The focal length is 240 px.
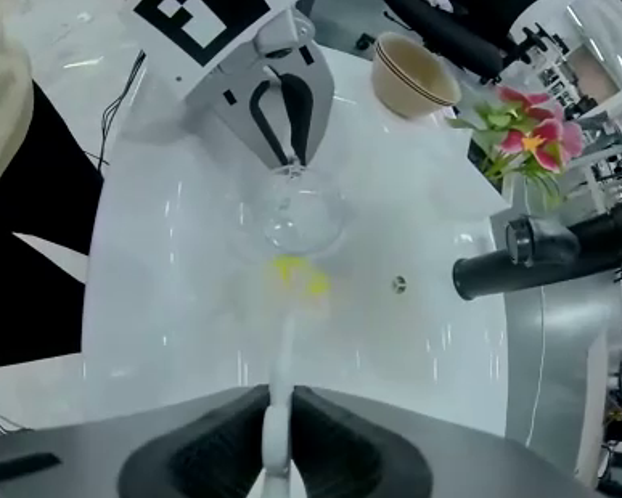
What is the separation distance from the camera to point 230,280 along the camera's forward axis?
169mm

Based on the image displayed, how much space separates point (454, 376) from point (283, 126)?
297mm

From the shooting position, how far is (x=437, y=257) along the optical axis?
0.778 ft

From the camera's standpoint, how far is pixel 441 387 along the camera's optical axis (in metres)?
0.198

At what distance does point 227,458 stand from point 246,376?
9.4cm

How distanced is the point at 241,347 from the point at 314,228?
0.362ft

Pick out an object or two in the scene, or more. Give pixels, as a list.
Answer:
- brush [283, 351]

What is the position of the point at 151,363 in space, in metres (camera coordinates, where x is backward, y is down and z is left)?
(-0.133, 0.077, 0.108)

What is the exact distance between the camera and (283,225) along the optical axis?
0.196 metres

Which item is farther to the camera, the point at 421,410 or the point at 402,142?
the point at 402,142

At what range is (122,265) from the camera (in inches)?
5.60

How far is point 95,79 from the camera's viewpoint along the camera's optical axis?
0.794 metres

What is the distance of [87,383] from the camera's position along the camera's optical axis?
11.1 cm

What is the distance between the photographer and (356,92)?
0.270 meters

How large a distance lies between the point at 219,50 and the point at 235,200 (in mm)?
107

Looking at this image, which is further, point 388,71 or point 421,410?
point 388,71

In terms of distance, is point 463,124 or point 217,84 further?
point 463,124

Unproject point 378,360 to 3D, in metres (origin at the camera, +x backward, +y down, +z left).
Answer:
(-0.189, 0.093, -0.058)
